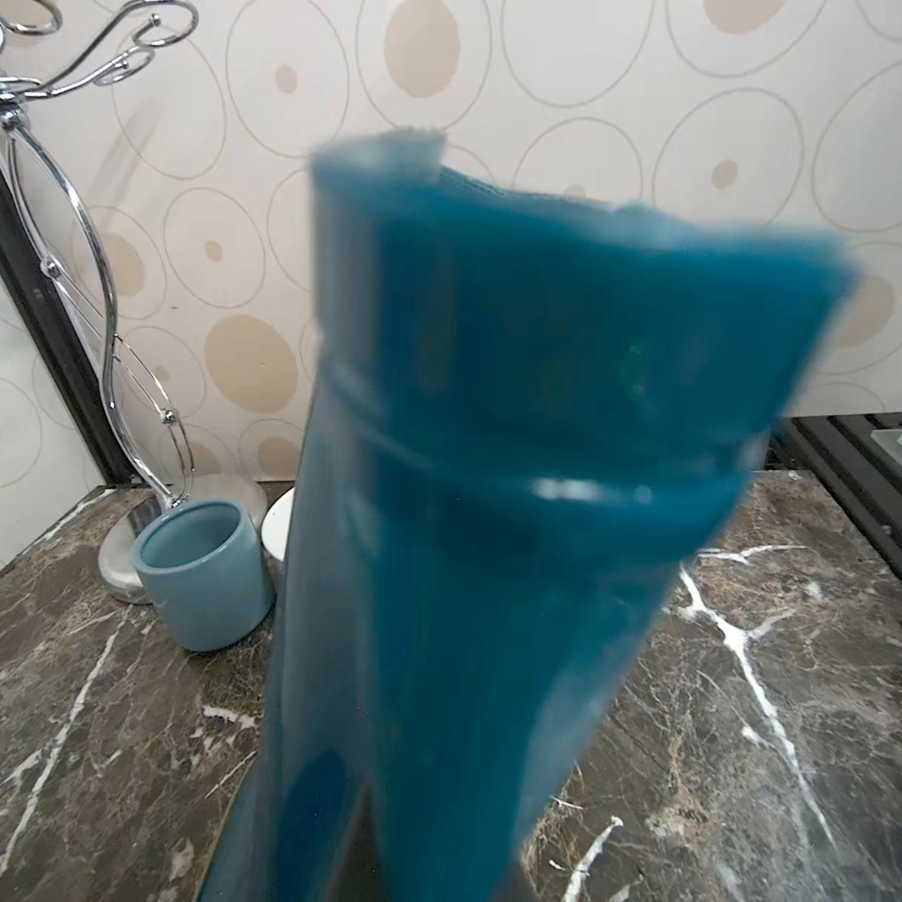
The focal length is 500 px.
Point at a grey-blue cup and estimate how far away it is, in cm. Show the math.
Pixel: (230, 584)
Edges: (176, 507), (238, 639)
Size in pixels = sqrt((238 - 176)**2 + (639 - 507)**2) = 146 px
Actual size ~ 10.0 cm
Distance from the camera = focal length * actual size / size in pixels = 500 * 10.0 / 146 = 34.2 cm
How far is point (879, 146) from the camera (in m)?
0.371
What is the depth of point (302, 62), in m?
0.402
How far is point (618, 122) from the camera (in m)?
0.388
